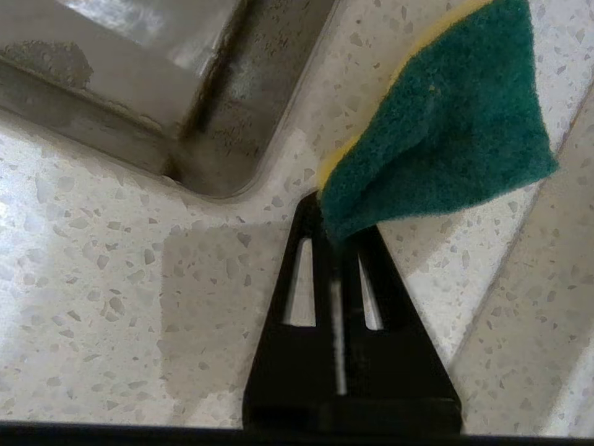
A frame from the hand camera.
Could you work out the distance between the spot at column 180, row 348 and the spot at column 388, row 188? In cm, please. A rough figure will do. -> About 8cm.
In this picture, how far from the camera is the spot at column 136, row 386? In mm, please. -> Estimated at 124mm.
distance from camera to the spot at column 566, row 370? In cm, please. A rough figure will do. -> I'd estimate 13cm.
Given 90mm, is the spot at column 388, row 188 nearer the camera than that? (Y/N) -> N
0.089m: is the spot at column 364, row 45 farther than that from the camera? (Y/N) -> Y
